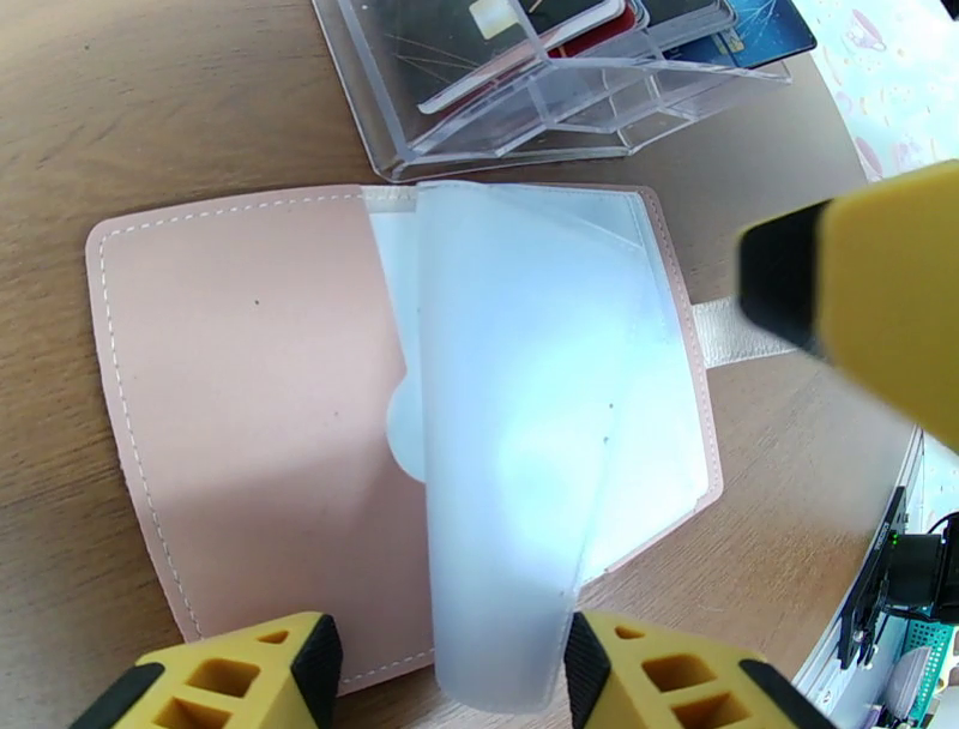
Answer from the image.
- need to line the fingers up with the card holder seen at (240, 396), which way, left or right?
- Left
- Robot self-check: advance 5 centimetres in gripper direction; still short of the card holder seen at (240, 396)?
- No
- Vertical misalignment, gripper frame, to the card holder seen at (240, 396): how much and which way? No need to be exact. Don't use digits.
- Up: four centimetres
